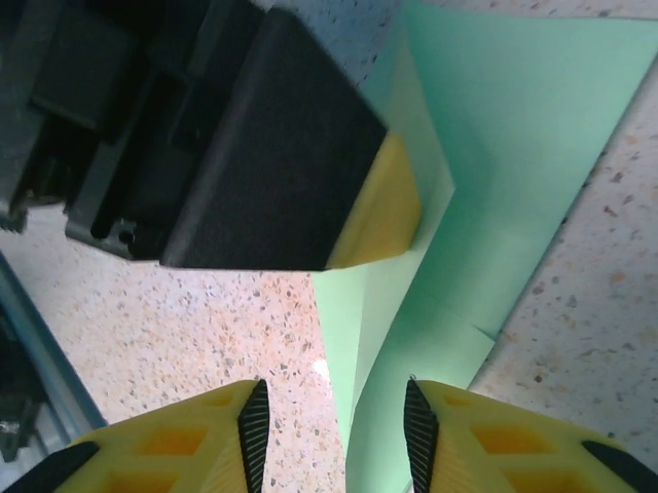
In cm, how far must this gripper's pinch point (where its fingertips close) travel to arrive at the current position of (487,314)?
6.7

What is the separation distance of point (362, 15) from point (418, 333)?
142mm

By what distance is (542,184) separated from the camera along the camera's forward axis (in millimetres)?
129

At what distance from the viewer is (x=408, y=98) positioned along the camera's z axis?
16.1cm

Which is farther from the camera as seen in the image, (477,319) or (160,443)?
(477,319)

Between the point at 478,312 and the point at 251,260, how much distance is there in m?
0.08

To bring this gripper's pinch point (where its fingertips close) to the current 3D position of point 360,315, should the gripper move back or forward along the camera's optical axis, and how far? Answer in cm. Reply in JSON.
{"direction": "forward", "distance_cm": 6.9}

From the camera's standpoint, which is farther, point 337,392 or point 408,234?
point 337,392

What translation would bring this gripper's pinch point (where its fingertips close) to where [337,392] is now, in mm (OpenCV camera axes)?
(2, 23, 71)

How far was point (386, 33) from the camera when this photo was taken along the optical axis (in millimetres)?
172

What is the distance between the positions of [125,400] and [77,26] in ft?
0.79

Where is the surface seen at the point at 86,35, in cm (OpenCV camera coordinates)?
(-4.4, -3.8, 7.1)

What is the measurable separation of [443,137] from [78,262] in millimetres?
296

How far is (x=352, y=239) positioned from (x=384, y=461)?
9.8cm

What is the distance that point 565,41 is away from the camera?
130 millimetres

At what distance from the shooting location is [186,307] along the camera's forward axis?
0.23m

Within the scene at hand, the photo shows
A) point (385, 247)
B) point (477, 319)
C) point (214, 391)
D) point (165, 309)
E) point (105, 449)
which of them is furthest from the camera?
point (165, 309)

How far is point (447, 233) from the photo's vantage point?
14.5cm

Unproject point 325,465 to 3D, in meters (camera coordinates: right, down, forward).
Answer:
(-0.002, 0.088, 0.163)

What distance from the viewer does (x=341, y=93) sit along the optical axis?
0.285 ft

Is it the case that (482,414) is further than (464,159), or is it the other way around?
(464,159)

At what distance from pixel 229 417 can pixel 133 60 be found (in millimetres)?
68

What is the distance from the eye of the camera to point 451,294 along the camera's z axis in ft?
0.47

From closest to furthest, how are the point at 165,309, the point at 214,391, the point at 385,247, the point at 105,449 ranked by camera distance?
the point at 105,449 → the point at 214,391 → the point at 385,247 → the point at 165,309

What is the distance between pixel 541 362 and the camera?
123mm

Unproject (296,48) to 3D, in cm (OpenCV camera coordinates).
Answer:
(-0.7, -4.2, 8.2)

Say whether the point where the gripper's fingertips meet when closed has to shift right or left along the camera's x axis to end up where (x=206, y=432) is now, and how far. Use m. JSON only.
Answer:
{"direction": "left", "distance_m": 0.023}
